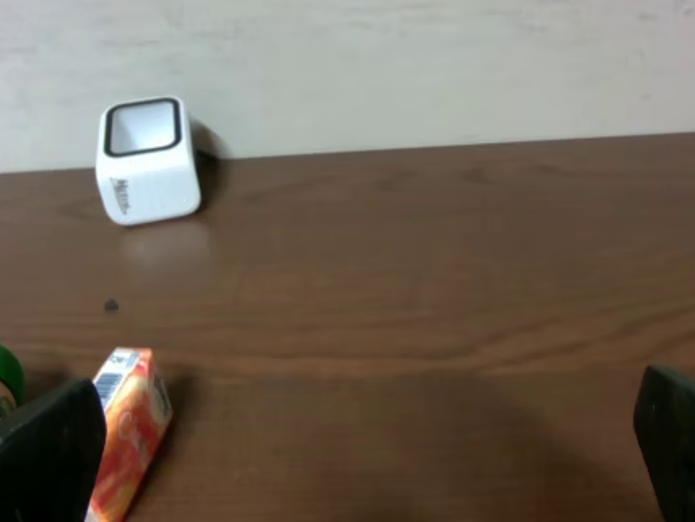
<question>Is the hand placed to the right of the red packet at x=129, y=382?</question>
<answer>Yes</answer>
<question>Is advancing the gripper 8.5 cm enough to take its fingertips past the red packet at x=129, y=382?</question>
<answer>No</answer>
